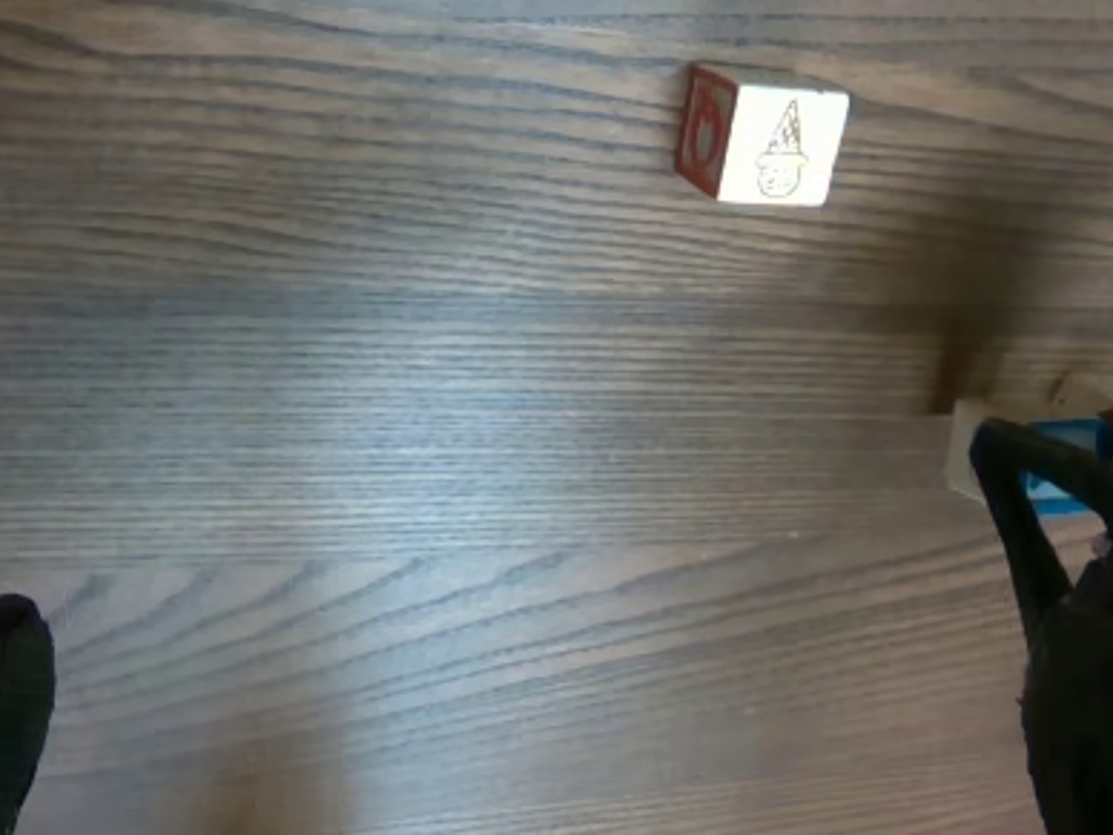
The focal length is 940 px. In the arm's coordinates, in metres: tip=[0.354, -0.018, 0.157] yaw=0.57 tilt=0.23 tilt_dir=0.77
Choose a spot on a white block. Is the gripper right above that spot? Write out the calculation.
White block: at (767, 119)
Spot straight below the gripper: (379, 200)
Gap right in the image ≈ 0.092 m
Gap up in the image ≈ 0.024 m
Image right, in the arm's axes = (cos(yaw), sin(yaw)) = (cos(0.57), sin(0.57)) = (0.842, 0.540)
Image up, in the arm's axes = (-sin(yaw), cos(yaw)) = (-0.540, 0.842)
Move = gap right × image right + gap up × image up = 0.092 × (0.842, 0.540) + 0.024 × (-0.540, 0.842) = (0.065, 0.070) m
Target = tip + move = (0.354, -0.018) + (0.065, 0.070) = (0.419, 0.052) m
Length of the move = √(0.065² + 0.070²) = 0.096 m
Lined up (within 0.02 m)? 0.096 ≥ 0.02, so no
